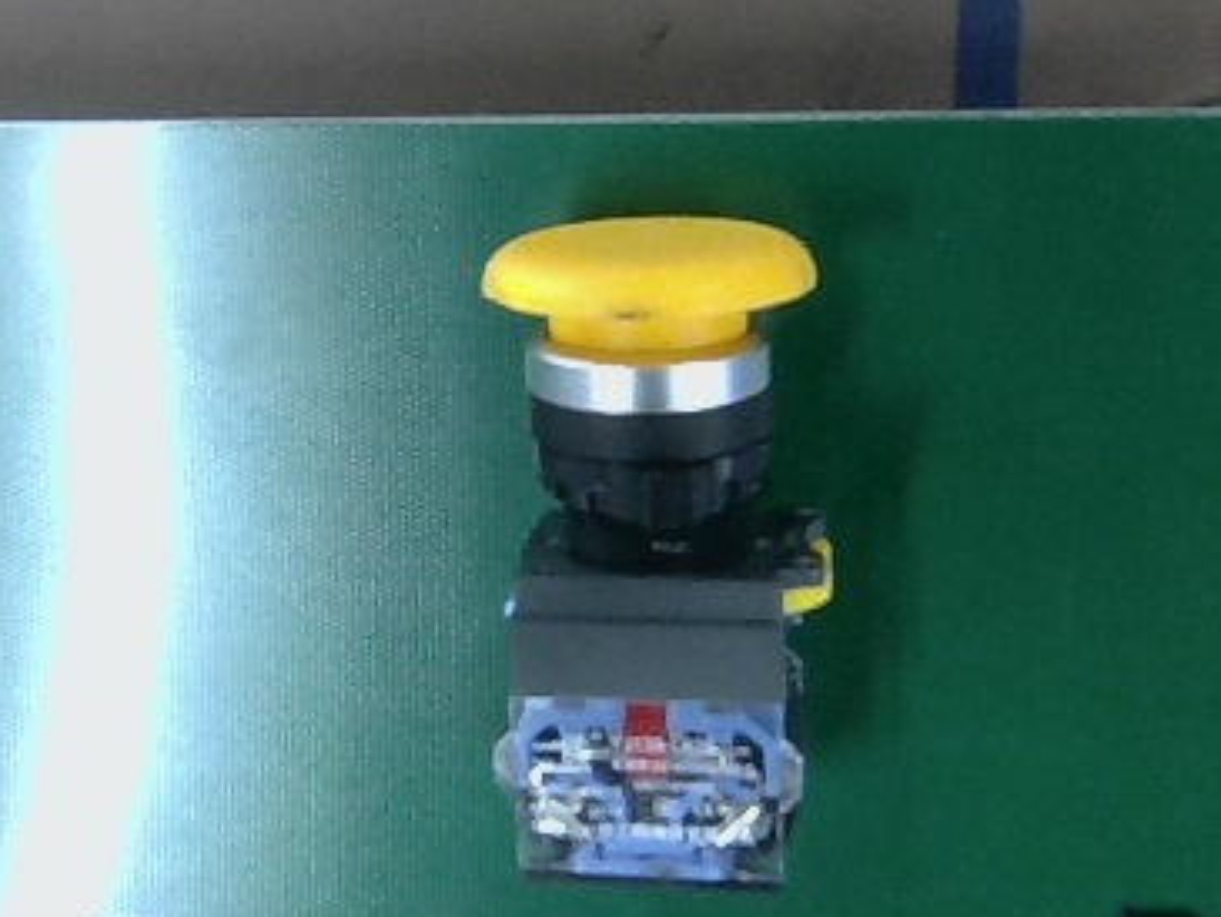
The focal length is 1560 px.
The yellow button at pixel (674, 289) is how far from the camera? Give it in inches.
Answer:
I'd say 7.1 in.
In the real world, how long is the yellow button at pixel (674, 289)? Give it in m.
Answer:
Probably 0.041 m.
